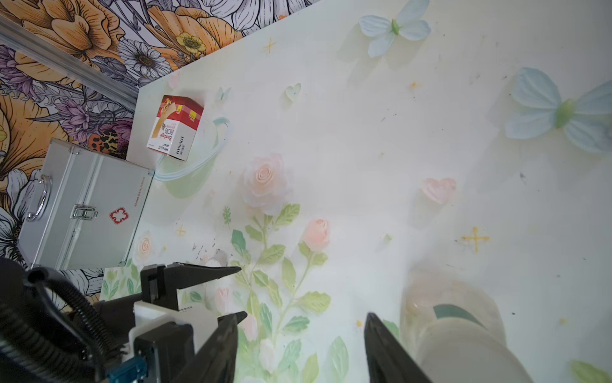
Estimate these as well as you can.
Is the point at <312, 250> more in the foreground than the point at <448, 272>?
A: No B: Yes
A: No
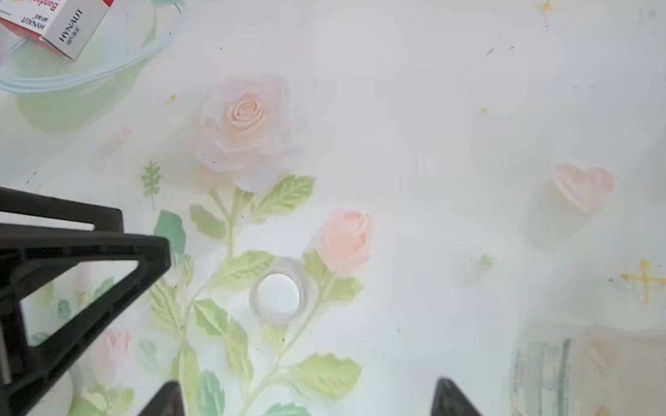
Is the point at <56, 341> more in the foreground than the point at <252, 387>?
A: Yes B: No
A: Yes
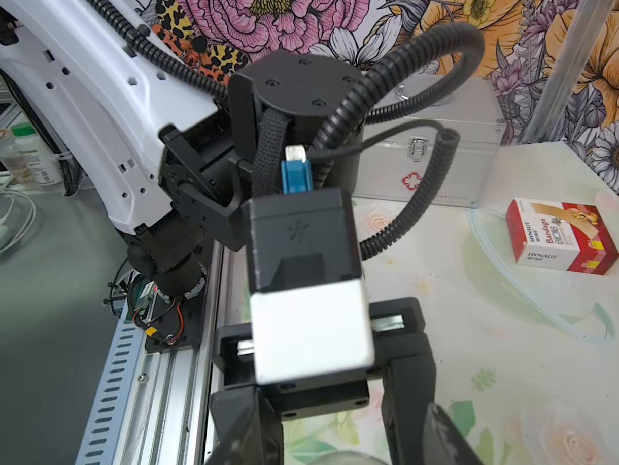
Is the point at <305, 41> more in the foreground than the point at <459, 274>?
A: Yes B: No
B: No
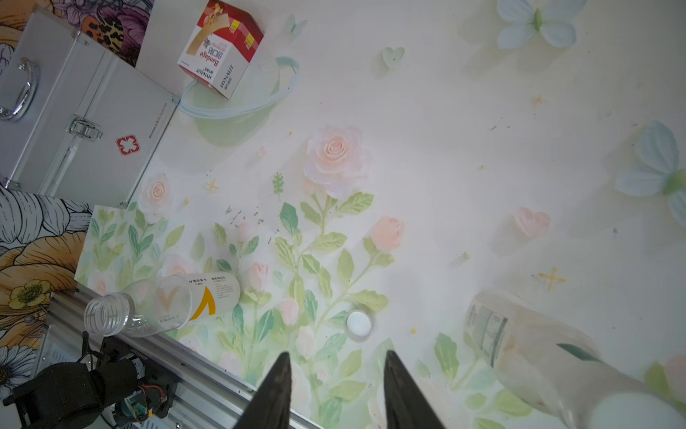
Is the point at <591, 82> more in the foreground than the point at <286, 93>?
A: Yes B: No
A: Yes
